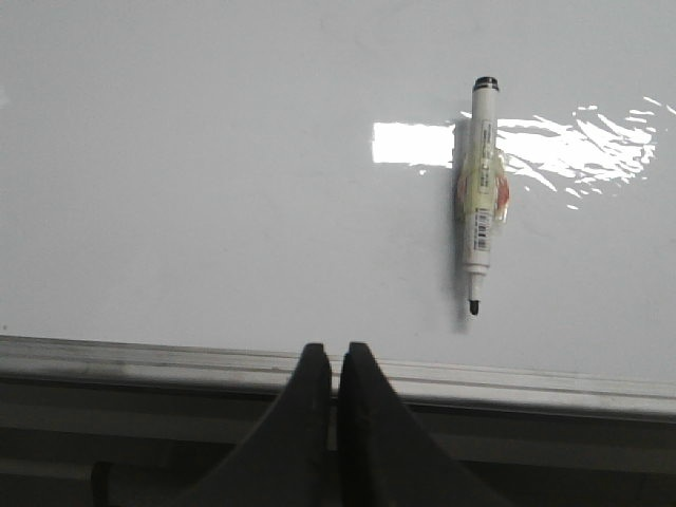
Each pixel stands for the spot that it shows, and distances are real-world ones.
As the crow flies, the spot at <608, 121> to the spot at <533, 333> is one hundred forty-seven millimetres.
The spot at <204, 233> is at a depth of three hundred five millimetres.
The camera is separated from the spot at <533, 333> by two hundred ninety-six millimetres.
